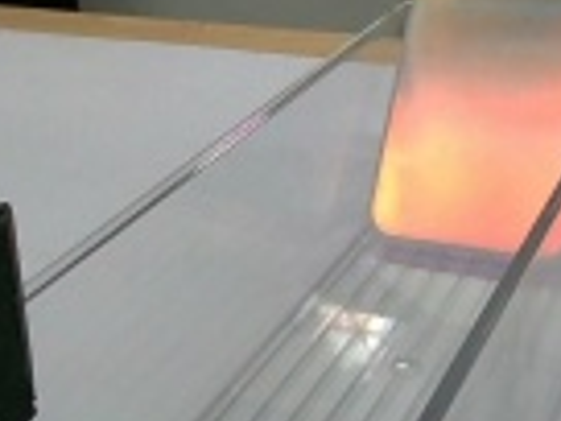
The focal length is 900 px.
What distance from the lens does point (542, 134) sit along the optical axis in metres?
0.299

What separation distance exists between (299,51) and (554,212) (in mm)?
403

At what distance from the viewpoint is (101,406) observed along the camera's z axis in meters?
0.227

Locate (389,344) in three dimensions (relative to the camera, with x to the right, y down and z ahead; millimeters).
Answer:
(35, 41, 277)

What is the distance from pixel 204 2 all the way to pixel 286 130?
1.585m

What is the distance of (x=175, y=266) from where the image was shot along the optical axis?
242 mm

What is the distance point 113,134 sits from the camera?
1.480 feet

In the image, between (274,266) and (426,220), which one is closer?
(274,266)

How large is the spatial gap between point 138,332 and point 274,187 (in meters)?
0.067

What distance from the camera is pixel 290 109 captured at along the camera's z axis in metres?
0.277

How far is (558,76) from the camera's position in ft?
0.984

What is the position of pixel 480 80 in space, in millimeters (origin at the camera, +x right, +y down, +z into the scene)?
(72, -46, 312)

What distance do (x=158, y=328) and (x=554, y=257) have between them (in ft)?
0.341

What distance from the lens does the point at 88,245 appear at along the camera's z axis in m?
0.214

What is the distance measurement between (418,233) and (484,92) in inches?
2.15

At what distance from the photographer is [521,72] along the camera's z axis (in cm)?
30.6

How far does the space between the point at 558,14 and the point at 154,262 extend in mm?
168

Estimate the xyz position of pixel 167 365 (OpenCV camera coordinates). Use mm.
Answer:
(-30, 41, 246)

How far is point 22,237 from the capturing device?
0.370 meters
